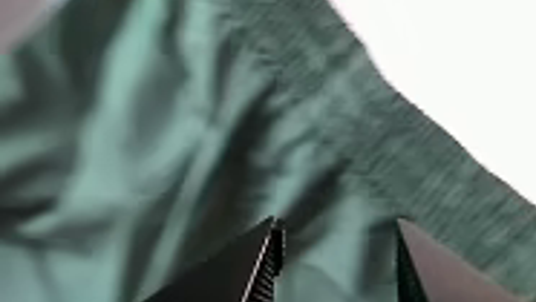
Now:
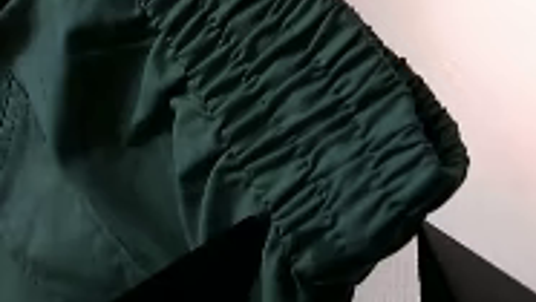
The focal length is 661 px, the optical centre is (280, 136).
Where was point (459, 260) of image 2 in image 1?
on the gripper
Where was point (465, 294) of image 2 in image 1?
on the gripper
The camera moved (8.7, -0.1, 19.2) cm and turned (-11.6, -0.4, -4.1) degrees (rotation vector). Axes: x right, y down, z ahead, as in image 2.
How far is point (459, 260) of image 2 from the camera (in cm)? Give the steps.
Match in image 1: it moves with the camera, so can't triangulate
Depth ≈ 13.6 cm
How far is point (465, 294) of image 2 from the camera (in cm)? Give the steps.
Match in image 1: it moves with the camera, so can't triangulate
Depth ≈ 12.2 cm
